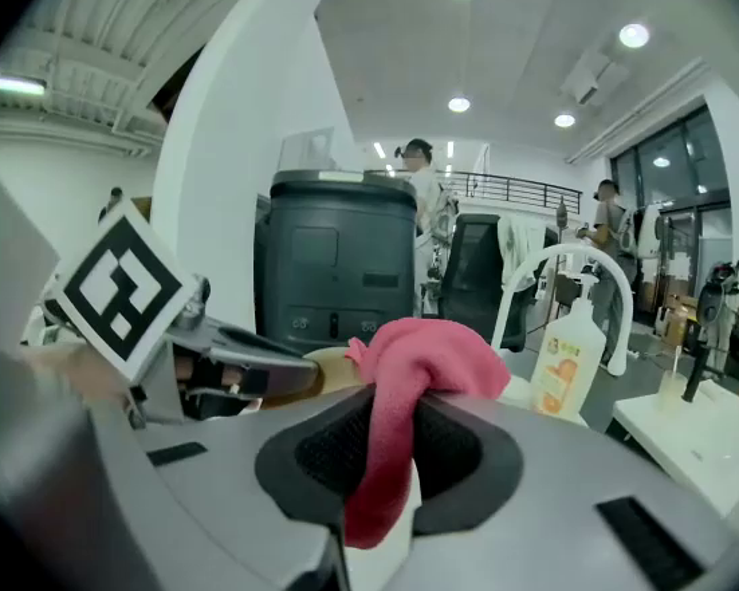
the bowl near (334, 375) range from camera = 7.6 inches.
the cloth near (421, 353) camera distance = 3.7 inches.
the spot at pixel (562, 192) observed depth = 146.6 inches.
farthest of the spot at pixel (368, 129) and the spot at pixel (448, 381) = The spot at pixel (368, 129).
